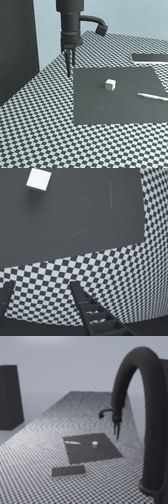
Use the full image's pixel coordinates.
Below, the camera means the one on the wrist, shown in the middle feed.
(1) Please determine how far apart the point at [60, 218] and the block located at [38, 180] are. Answer in centimeters. Digits only.
Solution: 5.7
(2) Could you figure out which of the block located at [38, 180] and the point at [130, 194] is farther away?
Solution: point at [130, 194]
(3) I'd like the distance from the camera to the point at [16, 222]. Answer in centimeters. Digits only.
Solution: 13.8
(4) Depth reading at the point at [134, 251] (centimeters)? Digits only.
Solution: 21.6
(5) what depth is the point at [26, 190] at
Answer in centimeters. Digits only.
Solution: 13.0
(6) How far is the point at [41, 260] from me, looking through this camera (centimeters)? Digits only.
Solution: 16.7
(7) Report the point-to-point distance between the point at [129, 267] and the point at [41, 260]. Answer in centimeters. Digits only.
Solution: 15.7
(8) For this image, determine the depth of the point at [60, 218]. Answer in centimeters. Digits only.
Solution: 15.5
